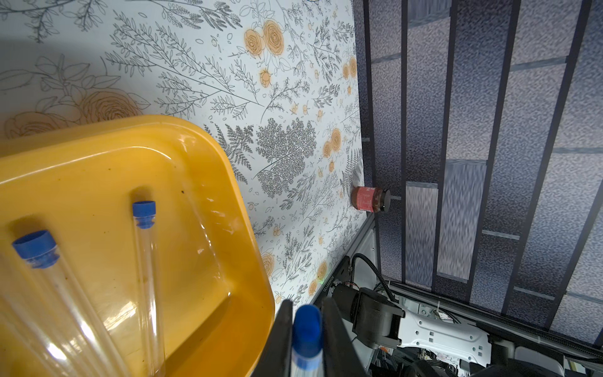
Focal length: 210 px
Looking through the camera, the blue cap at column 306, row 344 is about 8.1 centimetres away.
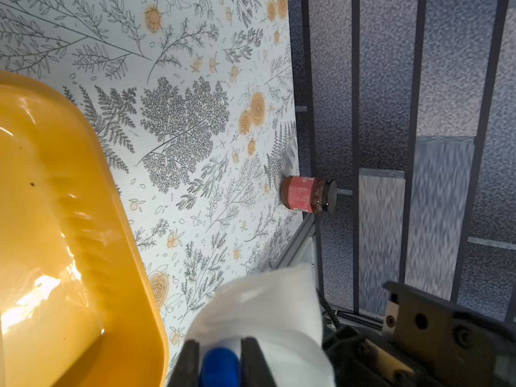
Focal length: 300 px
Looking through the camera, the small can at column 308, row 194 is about 49.9 centimetres away.
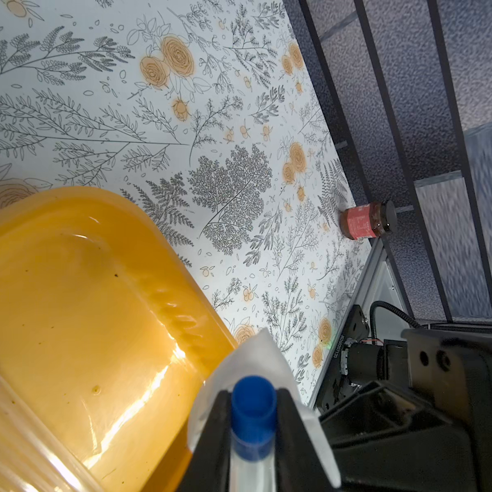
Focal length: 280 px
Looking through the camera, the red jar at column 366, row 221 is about 47.7 centimetres away.
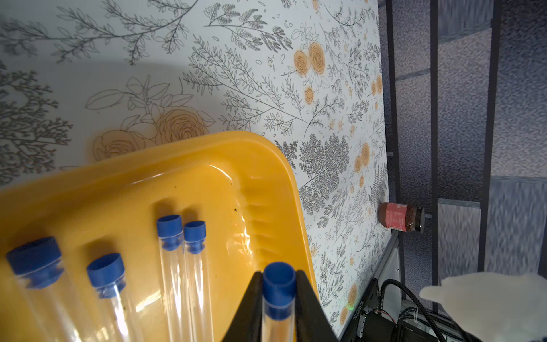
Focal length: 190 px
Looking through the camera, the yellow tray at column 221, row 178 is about 16.9 centimetres away.
